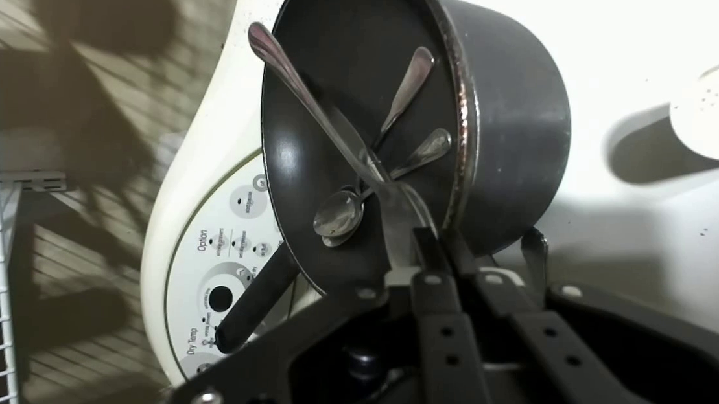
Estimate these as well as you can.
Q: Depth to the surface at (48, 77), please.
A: 60.1 cm
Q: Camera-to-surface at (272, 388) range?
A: 8.9 cm
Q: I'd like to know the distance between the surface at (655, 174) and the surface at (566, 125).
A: 5.7 cm
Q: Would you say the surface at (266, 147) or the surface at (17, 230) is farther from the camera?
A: the surface at (17, 230)
